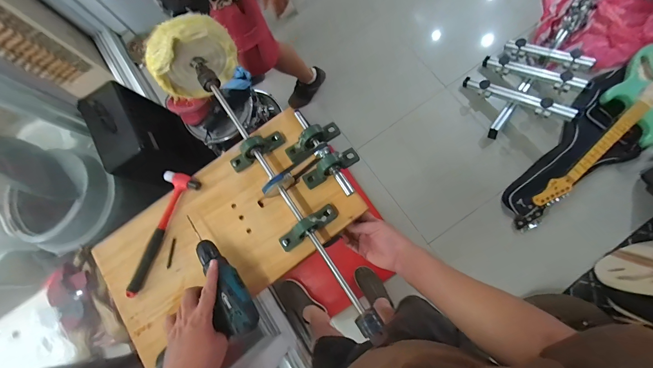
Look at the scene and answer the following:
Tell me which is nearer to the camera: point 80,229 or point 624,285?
point 80,229

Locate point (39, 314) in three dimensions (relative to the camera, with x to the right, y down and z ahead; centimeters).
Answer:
(-74.5, 33.9, 73.6)

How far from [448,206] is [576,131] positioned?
730 millimetres

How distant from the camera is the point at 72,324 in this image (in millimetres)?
676

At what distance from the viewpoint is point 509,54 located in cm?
149.5

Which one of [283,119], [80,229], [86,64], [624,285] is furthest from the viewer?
[86,64]

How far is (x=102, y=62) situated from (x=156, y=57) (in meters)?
1.702

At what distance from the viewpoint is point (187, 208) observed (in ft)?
1.968

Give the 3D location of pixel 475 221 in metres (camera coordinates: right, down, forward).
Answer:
(0.706, 0.175, 1.341)

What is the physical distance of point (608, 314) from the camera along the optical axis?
3.823ft

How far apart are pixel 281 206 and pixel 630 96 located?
167.8cm

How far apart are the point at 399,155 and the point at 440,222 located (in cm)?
37.6

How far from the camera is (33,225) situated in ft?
3.077

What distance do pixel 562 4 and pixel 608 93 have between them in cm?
53.7

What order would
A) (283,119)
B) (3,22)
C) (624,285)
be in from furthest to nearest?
1. (3,22)
2. (624,285)
3. (283,119)

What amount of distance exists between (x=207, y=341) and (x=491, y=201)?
1.351 meters

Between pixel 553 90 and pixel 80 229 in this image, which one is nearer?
pixel 80 229

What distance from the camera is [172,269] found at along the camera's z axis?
1.912ft

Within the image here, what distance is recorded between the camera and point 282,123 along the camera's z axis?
0.626 meters

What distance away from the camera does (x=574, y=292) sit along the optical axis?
1251 mm

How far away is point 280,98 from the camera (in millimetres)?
1609

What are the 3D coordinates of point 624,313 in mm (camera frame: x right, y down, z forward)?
(1193, 517, 1134)

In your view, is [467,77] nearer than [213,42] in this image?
No
